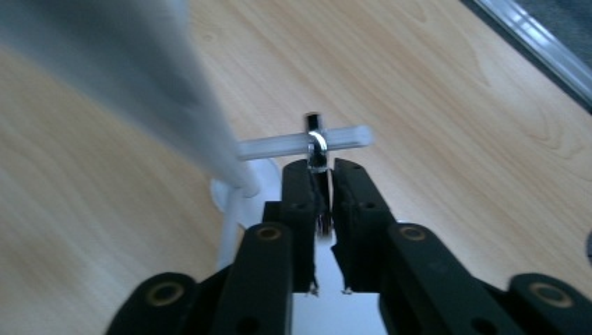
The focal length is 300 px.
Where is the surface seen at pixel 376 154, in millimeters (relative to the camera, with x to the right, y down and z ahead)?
(70, -11, 264)

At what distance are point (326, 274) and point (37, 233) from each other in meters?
0.236

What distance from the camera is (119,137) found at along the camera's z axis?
0.851ft

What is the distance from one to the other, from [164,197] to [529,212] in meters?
0.312

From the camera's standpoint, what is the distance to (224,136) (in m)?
0.102

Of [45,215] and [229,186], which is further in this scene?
[45,215]

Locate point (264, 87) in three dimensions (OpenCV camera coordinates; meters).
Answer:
(-0.028, -0.071, 0.271)

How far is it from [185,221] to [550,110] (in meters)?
0.338

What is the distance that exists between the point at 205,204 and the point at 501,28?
0.336 metres

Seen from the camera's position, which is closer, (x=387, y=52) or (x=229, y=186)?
(x=229, y=186)

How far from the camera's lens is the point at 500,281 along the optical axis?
0.250 meters

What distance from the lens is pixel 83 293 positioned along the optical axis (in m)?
0.239

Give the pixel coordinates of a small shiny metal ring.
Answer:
(316,148)

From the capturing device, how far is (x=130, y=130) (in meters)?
0.261

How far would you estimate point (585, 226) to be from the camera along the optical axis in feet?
0.851

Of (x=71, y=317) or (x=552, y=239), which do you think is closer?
(x=71, y=317)

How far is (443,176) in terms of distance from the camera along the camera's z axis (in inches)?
10.33

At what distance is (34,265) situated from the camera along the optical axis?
0.241 meters

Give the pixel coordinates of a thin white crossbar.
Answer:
(334,138)
